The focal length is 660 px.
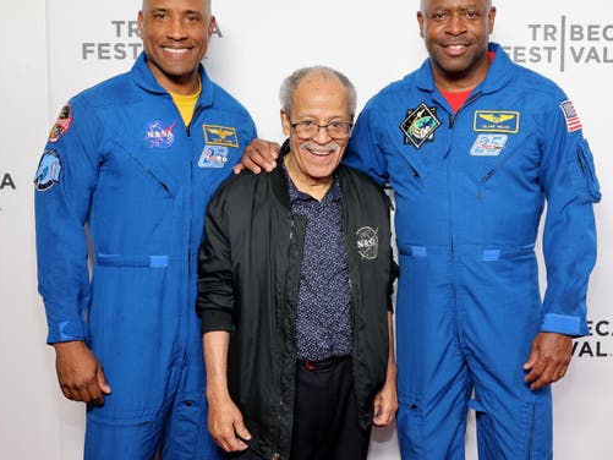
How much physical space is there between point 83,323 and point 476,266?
3.56 ft

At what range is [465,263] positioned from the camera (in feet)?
5.99

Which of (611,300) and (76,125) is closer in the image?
(76,125)

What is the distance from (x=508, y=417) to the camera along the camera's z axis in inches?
72.5

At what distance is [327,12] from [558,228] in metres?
1.21

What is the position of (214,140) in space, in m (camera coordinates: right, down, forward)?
(-0.26, -0.26, 1.93)

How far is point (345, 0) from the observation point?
2.46 m

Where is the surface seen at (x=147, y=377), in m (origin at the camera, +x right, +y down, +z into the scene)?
(-0.44, 0.40, 1.84)

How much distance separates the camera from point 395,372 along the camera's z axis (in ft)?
6.13

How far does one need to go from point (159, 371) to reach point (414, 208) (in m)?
0.84

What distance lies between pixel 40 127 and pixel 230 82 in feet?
2.37

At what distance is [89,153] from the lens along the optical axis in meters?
1.82

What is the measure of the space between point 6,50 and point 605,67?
2230 mm

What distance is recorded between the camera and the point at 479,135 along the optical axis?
1.84 metres

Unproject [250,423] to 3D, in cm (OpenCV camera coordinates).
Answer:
(-14, 48, 165)

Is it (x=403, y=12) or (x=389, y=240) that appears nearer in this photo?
(x=389, y=240)

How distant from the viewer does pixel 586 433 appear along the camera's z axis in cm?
260

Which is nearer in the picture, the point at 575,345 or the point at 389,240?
the point at 389,240

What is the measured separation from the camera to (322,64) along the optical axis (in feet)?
8.16

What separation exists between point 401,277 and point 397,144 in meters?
0.39

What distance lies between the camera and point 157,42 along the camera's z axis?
1911 mm
